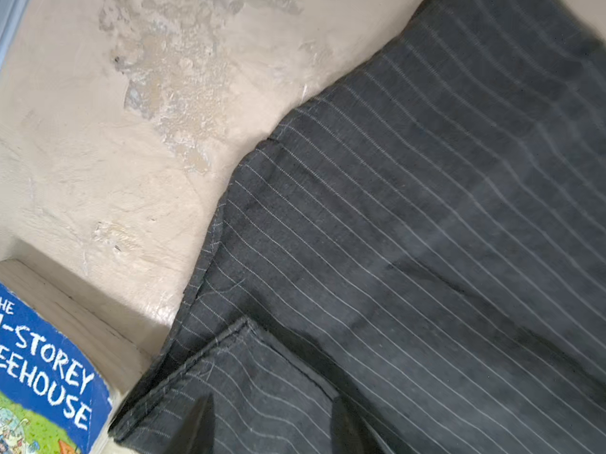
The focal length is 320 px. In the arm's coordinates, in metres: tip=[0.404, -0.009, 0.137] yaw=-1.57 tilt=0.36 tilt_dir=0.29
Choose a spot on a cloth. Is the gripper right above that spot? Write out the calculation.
Cloth: pixel (476, 251)
Spot straight below the gripper: (288, 292)
Offset right in the image ≈ 0.116 m
Offset up in the image ≈ 0.026 m
Image right, in the arm's axes = (cos(yaw), sin(yaw)) = (cos(-1.57), sin(-1.57)) = (0.001, -1.000)
Image up, in the arm's axes = (-sin(yaw), cos(yaw)) = (1.000, 0.001)
Move = offset right × image right + offset up × image up = 0.116 × (0.001, -1.000) + 0.026 × (1.000, 0.001) = (0.026, -0.116) m
New position = tip + move = (0.404, -0.009) + (0.026, -0.116) = (0.430, -0.125) m
Distance to move = √(0.026² + (-0.116)²) = 0.119 m
Lined up (within 0.02 m)? 0.119 ≥ 0.02, so no
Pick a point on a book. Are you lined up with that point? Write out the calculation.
Book: pixel (39, 373)
Spot straight below the gripper: (288, 292)
Offset right in the image ≈ -0.168 m
Offset up in the image ≈ -0.053 m
Image right, in the arm's axes = (cos(yaw), sin(yaw)) = (cos(-1.57), sin(-1.57)) = (0.001, -1.000)
Image up, in the arm's axes = (-sin(yaw), cos(yaw)) = (1.000, 0.001)
Move = offset right × image right + offset up × image up = -0.168 × (0.001, -1.000) + (-0.053) × (1.000, 0.001) = (-0.053, 0.168) m
New position = tip + move = (0.404, -0.009) + (-0.053, 0.168) = (0.351, 0.159) m
Distance to move = √((-0.053)² + 0.168²) = 0.176 m
Lined up (within 0.02 m)? 0.176 ≥ 0.02, so no
